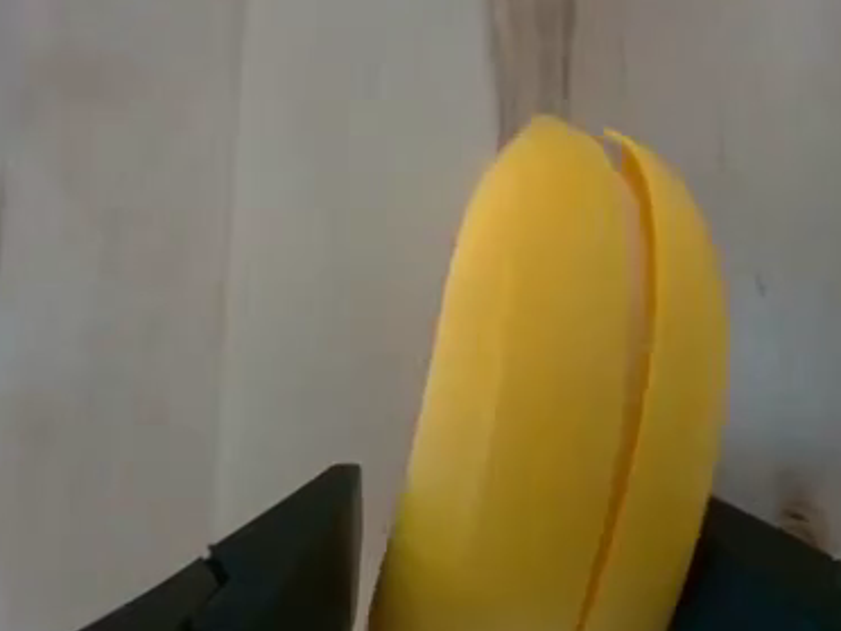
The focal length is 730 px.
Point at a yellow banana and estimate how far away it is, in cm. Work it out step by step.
Location: (566, 442)
Edges: (417, 430), (705, 498)
Size in pixels = sqrt((705 - 417)^2 + (498 - 430)^2) = 296 px
Actual size: about 3.2 cm
Depth = focal length * actual size / size in pixels = 730 * 3.2 / 296 = 7.9 cm
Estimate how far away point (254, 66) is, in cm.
12.3
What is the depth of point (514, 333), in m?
0.078
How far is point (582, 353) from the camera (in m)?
0.076
